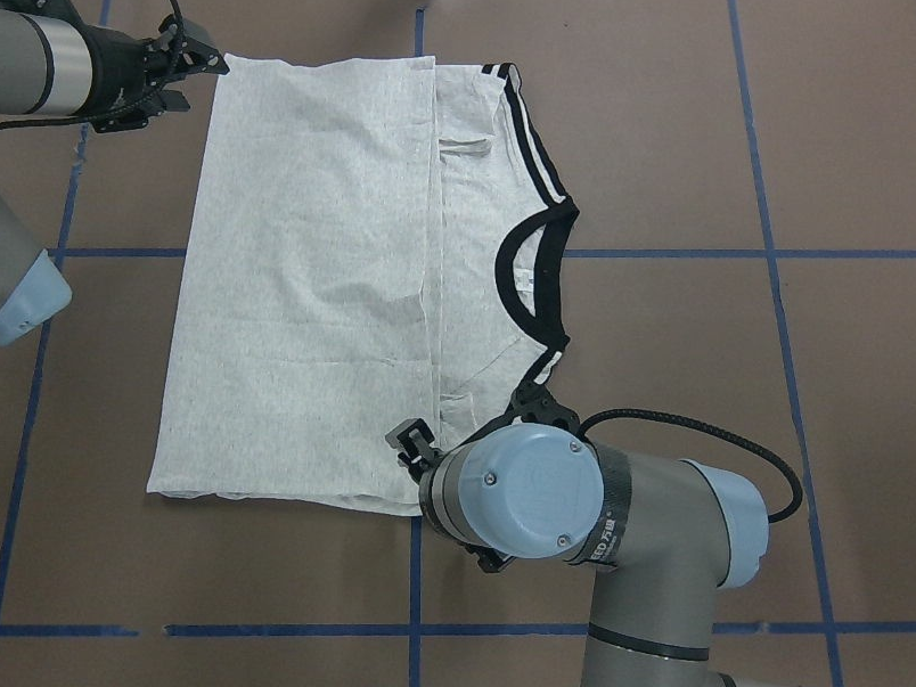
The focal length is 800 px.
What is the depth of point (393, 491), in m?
0.789
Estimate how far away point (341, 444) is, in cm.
79.9
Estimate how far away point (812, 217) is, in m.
0.926
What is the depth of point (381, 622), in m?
0.763
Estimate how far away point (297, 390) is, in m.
0.834
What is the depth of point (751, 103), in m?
0.979
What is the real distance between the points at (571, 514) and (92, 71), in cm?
50.9
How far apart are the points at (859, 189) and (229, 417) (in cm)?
76.4
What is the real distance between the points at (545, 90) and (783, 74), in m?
0.298
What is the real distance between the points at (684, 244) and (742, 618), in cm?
40.2
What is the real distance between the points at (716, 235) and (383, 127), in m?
0.406
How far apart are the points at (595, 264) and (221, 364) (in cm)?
42.5
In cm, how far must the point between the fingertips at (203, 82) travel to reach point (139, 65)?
13.9
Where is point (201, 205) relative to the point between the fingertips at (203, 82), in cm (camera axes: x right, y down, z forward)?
-3.3, 10.6, 10.5
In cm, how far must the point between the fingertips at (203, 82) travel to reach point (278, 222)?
16.7
